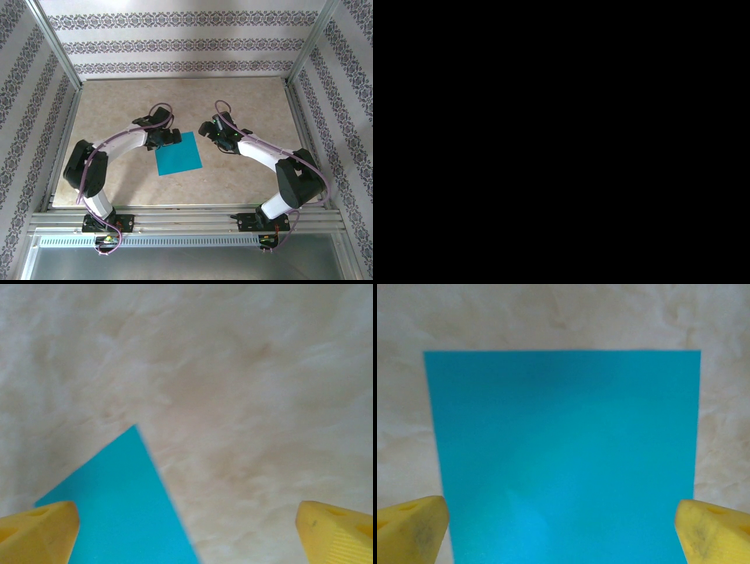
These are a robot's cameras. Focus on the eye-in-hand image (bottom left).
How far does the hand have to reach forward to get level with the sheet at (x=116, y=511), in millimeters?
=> approx. 93 millimeters
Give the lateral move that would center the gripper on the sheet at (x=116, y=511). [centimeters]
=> 6.7 centimeters to the left
